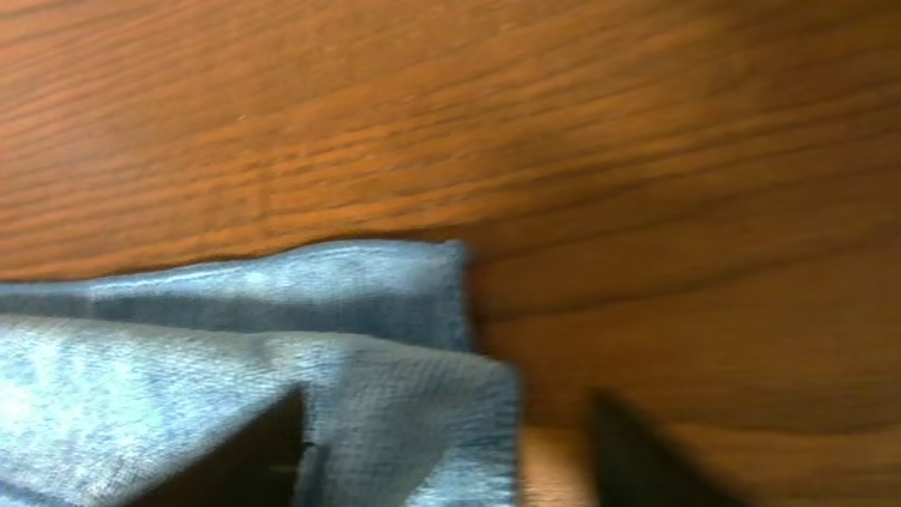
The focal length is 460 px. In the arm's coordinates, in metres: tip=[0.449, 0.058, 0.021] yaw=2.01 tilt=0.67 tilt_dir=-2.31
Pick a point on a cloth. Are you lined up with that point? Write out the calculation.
Cloth: pixel (151, 357)
Where the gripper would land if lowered vertically: (469, 406)
Error right in the image ~ -0.107 m
Error up in the image ~ 0.009 m
Image right, in the arm's axes = (cos(yaw), sin(yaw)) = (cos(2.01), sin(2.01)) = (-0.425, 0.905)
Image up, in the arm's axes = (-sin(yaw), cos(yaw)) = (-0.905, -0.425)
Move = error right * image right + error up * image up = -0.107 * (-0.425, 0.905) + 0.009 * (-0.905, -0.425) = (0.037, -0.101) m
Goal = tip + move = (0.449, 0.058) + (0.037, -0.101) = (0.486, -0.043) m
Distance to move = sqrt(0.037**2 + (-0.101)**2) = 0.108 m
Lined up (within 0.02 m)? 0.108 >= 0.02, so no
